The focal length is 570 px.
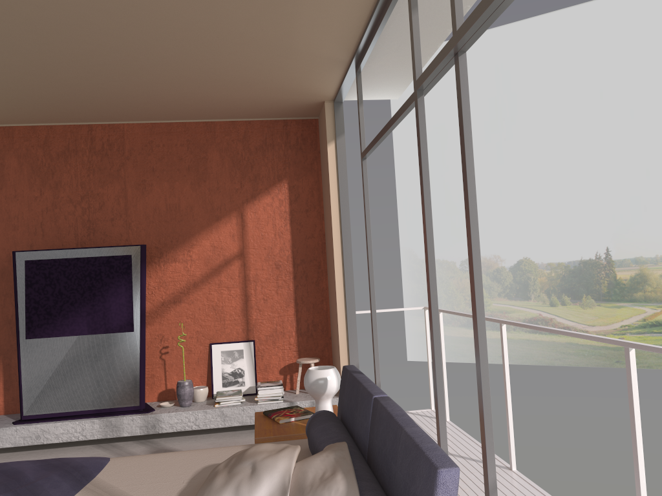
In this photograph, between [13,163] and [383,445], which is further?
[13,163]

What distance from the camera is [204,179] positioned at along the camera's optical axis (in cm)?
600

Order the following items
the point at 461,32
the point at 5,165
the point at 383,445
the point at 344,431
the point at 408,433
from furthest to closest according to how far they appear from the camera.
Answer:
the point at 5,165
the point at 344,431
the point at 461,32
the point at 383,445
the point at 408,433

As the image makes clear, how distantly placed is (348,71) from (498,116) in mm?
18300

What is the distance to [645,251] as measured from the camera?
1903 cm

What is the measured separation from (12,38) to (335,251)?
3.12 metres

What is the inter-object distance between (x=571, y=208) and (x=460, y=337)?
20.8ft

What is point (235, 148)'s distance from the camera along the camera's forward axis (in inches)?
239

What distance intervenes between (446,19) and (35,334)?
446 centimetres

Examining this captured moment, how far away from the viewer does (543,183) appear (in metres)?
20.7

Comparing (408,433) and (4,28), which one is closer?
(408,433)

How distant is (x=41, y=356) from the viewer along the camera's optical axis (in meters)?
5.28

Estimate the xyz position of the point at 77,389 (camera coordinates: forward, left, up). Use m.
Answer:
(5.29, 2.34, -1.30)

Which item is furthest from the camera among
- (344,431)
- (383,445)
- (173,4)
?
(173,4)

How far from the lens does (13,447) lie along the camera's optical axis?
5442 mm

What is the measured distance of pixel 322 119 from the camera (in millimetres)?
5874

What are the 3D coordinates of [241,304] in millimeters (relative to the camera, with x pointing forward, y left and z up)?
(5985, 935, -591)

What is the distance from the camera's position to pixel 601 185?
19742 millimetres

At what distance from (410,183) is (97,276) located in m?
19.1

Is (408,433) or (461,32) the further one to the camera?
(461,32)

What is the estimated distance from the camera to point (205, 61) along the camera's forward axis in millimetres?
4413

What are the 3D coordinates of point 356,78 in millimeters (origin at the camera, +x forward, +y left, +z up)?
(4666, -208, 1381)

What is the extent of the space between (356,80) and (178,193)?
92.5 inches
